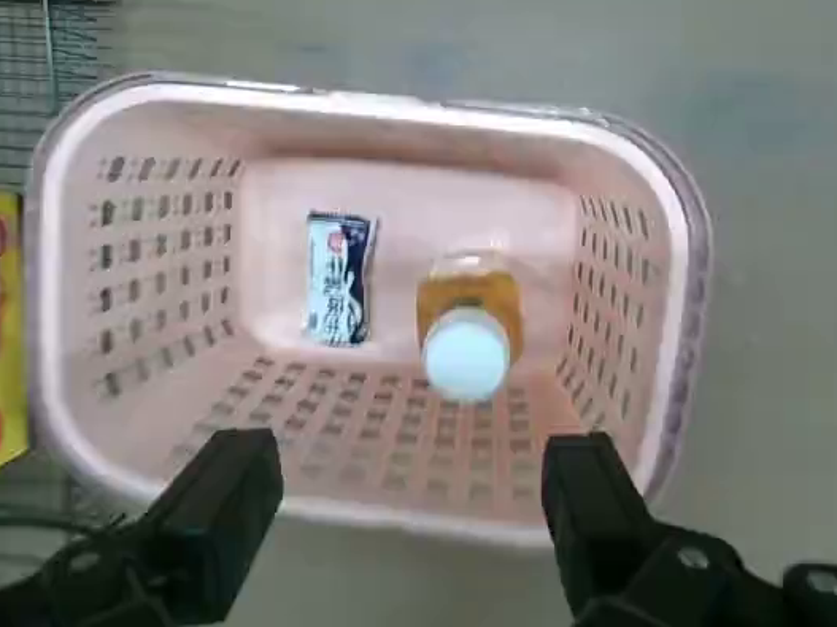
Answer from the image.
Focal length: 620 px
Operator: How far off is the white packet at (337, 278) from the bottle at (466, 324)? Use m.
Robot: Approx. 0.165 m
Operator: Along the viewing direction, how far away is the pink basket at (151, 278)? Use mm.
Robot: Approx. 343 mm
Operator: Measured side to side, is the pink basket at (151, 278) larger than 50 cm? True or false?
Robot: False
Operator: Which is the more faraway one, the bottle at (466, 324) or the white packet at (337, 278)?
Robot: The white packet
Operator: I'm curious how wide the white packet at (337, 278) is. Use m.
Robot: Approx. 0.041 m
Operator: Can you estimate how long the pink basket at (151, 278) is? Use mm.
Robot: Approx. 296 mm
